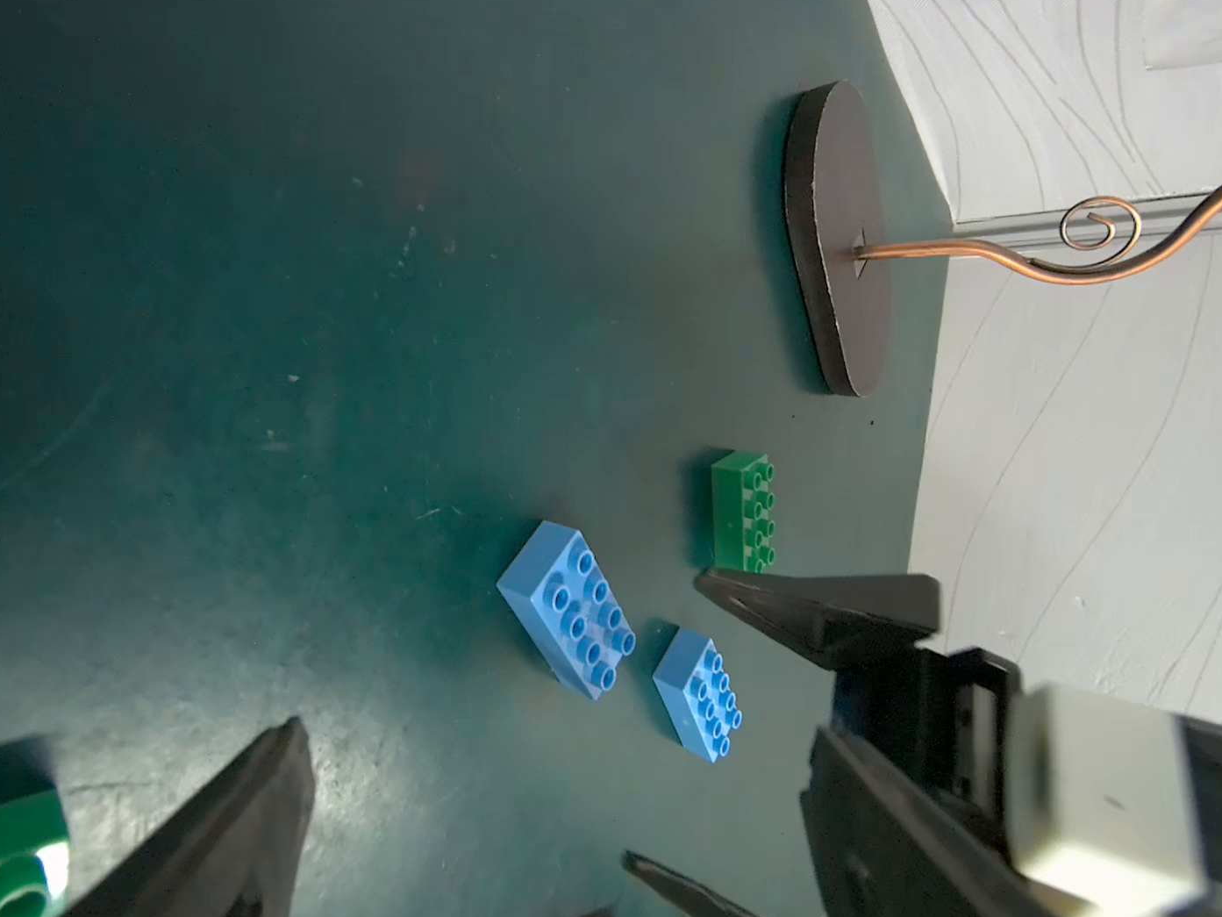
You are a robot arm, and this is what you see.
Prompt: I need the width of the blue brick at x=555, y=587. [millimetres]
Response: 35 millimetres

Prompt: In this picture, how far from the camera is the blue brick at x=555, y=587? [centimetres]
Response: 20.9 centimetres

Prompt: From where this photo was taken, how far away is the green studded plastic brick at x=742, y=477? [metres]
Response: 0.311 metres

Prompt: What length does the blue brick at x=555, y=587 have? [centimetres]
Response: 6.2 centimetres

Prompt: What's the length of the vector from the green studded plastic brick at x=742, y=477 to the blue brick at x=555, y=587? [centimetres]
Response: 14.4 centimetres

